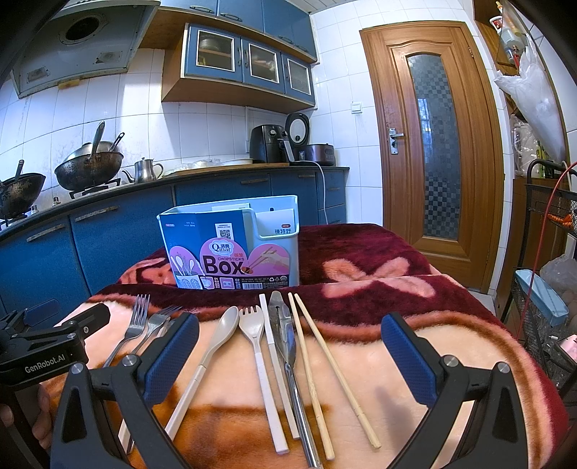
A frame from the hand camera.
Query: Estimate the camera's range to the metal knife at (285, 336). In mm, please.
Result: approximately 184 mm
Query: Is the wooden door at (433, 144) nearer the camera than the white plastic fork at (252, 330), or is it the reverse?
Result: the white plastic fork
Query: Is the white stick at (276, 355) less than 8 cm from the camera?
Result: no
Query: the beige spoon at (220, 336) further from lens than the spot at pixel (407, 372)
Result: yes
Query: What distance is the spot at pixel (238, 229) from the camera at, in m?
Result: approximately 0.247 m
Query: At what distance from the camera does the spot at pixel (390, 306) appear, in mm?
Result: approximately 210 mm
